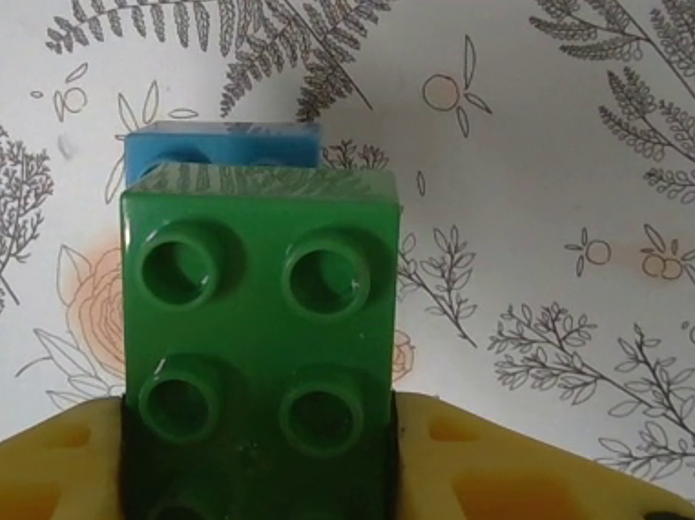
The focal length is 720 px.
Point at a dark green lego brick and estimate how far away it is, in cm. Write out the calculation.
Location: (261, 267)
Edge pixels: (126, 384), (391, 384)
Span in pixels = 391 - 126 = 265 px
Real span ~ 3.0 cm
Depth = focal length * real span / span in pixels = 720 * 3.0 / 265 = 8.2 cm
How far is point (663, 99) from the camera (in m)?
0.157
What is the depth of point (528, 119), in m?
0.162
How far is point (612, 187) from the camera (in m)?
0.162
